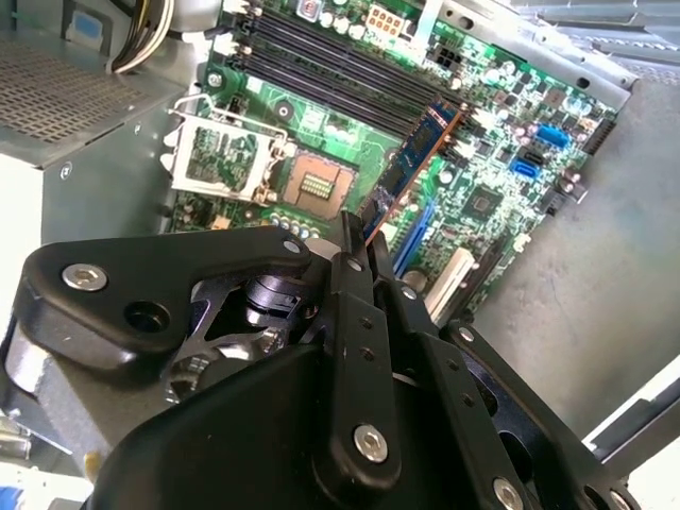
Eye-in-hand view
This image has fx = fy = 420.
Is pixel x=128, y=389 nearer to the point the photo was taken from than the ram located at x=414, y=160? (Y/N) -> Y
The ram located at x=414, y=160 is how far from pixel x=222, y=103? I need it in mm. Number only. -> 150
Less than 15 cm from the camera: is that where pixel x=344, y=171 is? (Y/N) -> N
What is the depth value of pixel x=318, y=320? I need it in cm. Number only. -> 10.5
